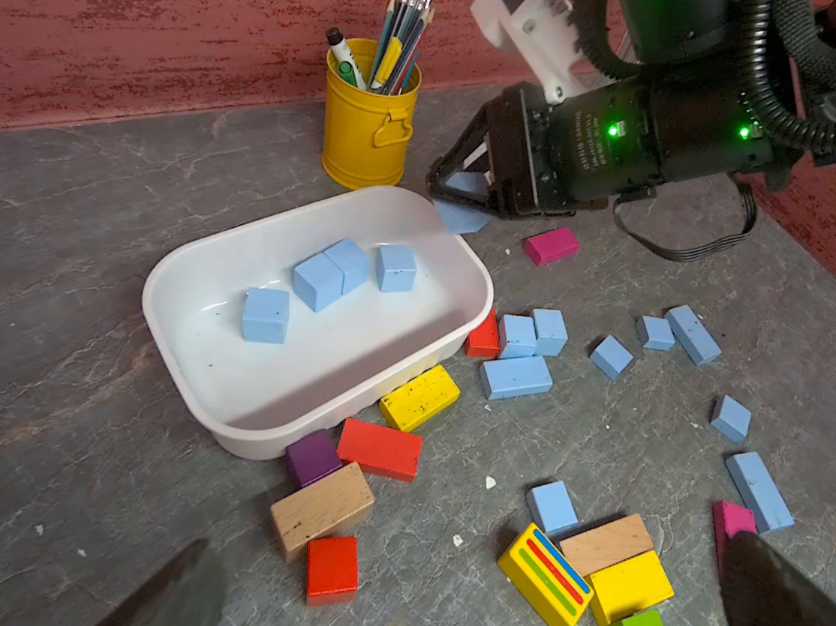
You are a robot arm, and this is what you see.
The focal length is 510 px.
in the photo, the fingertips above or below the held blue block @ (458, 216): below
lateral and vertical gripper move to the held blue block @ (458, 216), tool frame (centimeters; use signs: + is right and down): [-1, 3]
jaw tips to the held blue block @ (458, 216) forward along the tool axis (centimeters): 26
